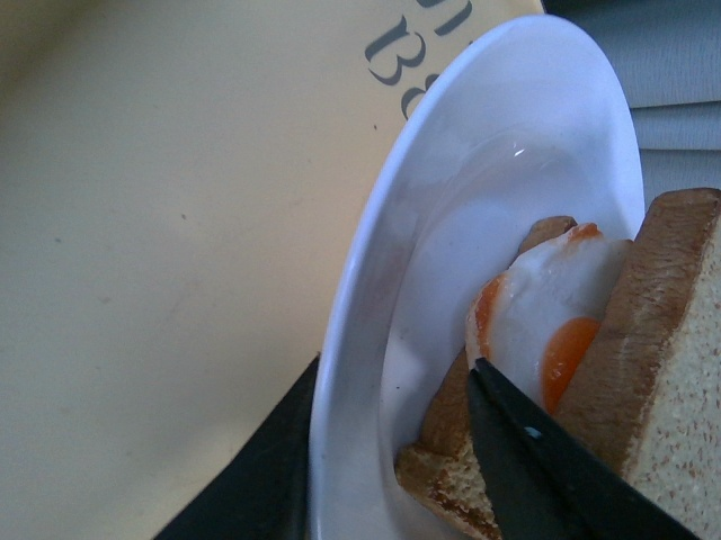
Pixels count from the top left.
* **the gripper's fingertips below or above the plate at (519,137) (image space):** below
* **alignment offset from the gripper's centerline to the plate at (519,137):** 3.9 cm right and 3.8 cm up
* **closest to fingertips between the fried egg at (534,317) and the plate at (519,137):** fried egg
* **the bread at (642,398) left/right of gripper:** right
